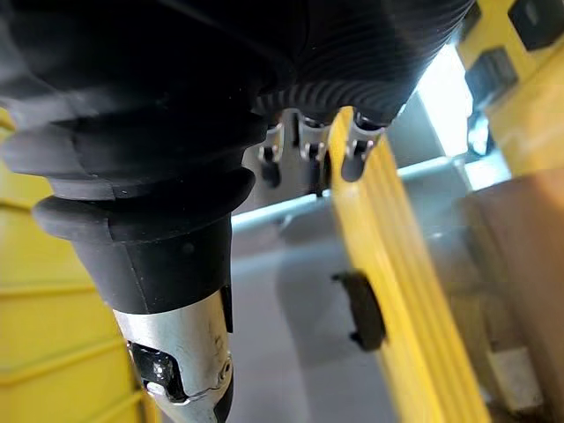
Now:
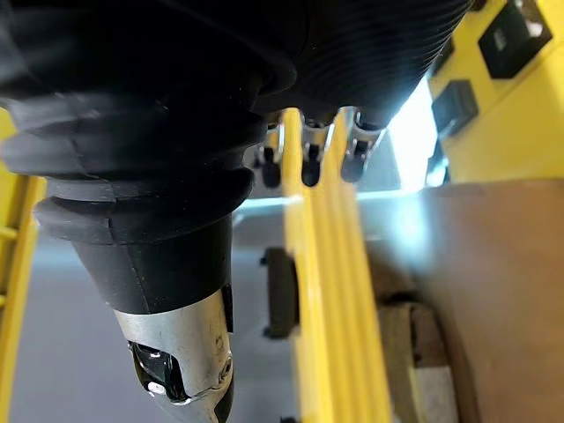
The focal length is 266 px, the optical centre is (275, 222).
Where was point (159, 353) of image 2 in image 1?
on the gripper
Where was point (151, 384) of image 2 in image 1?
on the gripper
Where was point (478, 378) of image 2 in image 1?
[556, 355]
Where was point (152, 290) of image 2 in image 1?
on the gripper
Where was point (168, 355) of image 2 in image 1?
on the gripper
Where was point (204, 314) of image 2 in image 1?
on the gripper
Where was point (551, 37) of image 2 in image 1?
out of view
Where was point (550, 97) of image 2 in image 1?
out of view
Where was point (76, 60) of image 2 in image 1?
on the gripper
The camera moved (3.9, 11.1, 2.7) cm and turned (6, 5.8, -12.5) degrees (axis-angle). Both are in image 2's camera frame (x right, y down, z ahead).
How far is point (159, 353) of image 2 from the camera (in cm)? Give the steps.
Match in image 1: it moves with the camera, so can't triangulate
Depth ≈ 8.4 cm
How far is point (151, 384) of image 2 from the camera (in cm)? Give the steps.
Match in image 1: it moves with the camera, so can't triangulate
Depth ≈ 9.2 cm
